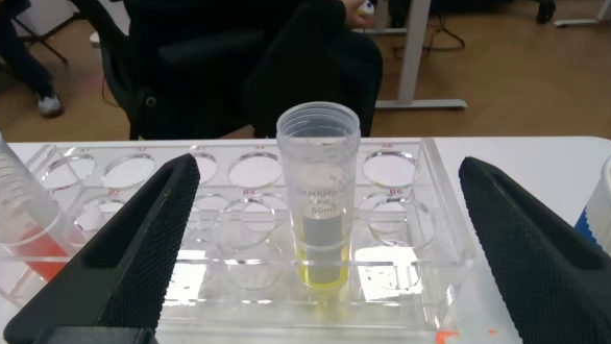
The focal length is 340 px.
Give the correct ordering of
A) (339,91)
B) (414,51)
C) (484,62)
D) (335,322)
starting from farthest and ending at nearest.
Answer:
(484,62) > (414,51) > (339,91) > (335,322)

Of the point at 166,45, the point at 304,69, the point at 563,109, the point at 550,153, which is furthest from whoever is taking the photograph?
the point at 563,109

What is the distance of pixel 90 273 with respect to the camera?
3.10 inches

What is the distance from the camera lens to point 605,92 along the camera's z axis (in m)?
1.66

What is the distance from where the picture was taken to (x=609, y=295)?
0.07 meters

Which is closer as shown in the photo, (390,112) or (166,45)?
(166,45)

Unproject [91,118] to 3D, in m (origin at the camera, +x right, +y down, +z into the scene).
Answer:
(-1.096, -0.274, 1.723)

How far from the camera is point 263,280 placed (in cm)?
21.0

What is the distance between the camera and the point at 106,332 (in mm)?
71

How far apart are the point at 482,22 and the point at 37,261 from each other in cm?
281.6

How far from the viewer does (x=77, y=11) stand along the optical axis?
118.20 inches

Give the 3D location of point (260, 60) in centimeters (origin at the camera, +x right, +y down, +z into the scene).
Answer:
(-9.2, -22.4, 69.0)

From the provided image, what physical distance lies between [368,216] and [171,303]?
0.456ft

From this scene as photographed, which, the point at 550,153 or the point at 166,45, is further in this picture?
the point at 166,45

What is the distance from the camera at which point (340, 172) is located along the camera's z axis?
0.13 metres

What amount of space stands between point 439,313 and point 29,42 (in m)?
3.35

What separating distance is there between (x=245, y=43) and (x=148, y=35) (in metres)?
0.17

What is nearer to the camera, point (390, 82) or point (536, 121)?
point (536, 121)

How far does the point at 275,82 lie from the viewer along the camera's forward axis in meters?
0.73

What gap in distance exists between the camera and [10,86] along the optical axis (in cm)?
204.8

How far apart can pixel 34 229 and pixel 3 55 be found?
2085 mm

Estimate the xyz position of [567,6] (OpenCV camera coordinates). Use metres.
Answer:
(1.937, -1.220, 2.519)

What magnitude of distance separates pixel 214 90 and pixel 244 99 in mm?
67
